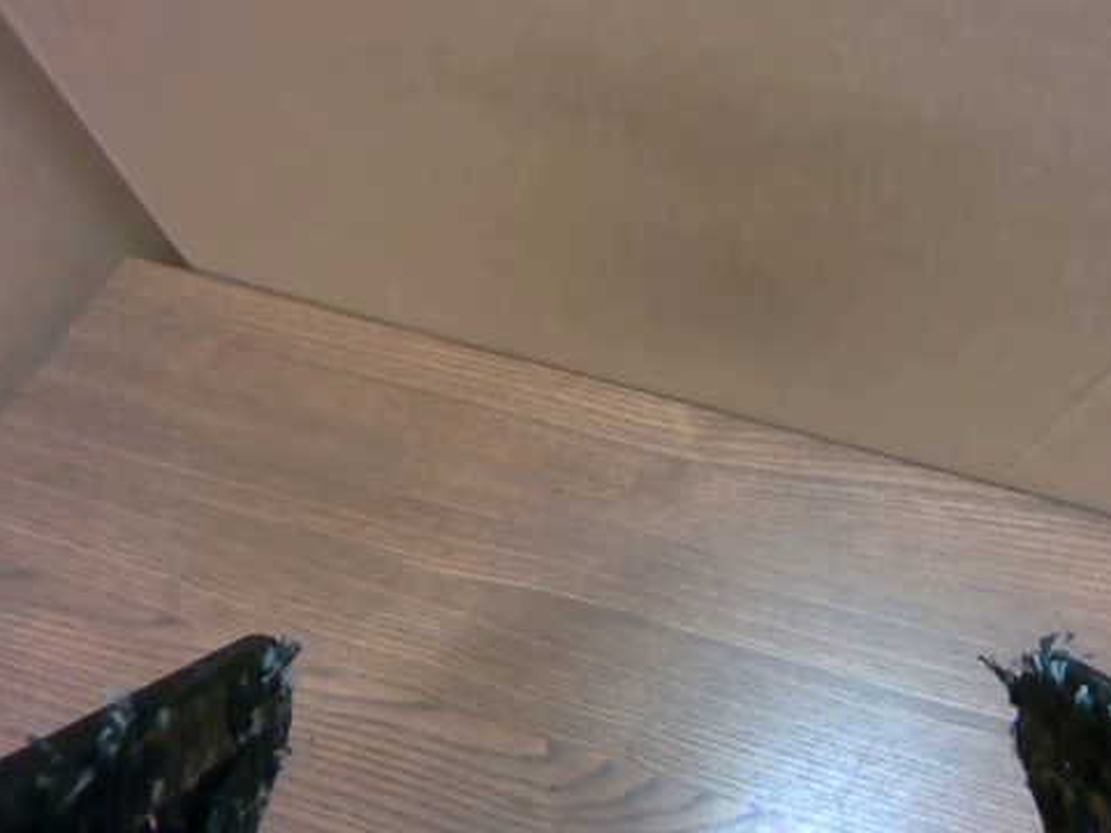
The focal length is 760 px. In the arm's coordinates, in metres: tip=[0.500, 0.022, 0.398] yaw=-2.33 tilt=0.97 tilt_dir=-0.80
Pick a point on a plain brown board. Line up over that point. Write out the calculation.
Plain brown board: pixel (855, 218)
Spot straight below the gripper: (623, 803)
Error right in the picture ~ 0.106 m
Error up in the picture ~ 0.257 m
Picture right, in the arm's axes = (cos(yaw), sin(yaw)) = (cos(-2.33), sin(-2.33)) = (-0.688, -0.725)
Picture up, in the arm's axes = (-sin(yaw), cos(yaw)) = (0.725, -0.688)
Move = error right * picture right + error up * picture up = 0.106 * (-0.688, -0.725) + 0.257 * (0.725, -0.688) = (0.113, -0.254) m
New position = tip + move = (0.500, 0.022) + (0.113, -0.254) = (0.613, -0.232) m
Distance to move = sqrt(0.113**2 + (-0.254)**2) = 0.278 m
Lined up to begin with (within 0.02 m)? 0.278 >= 0.02, so no
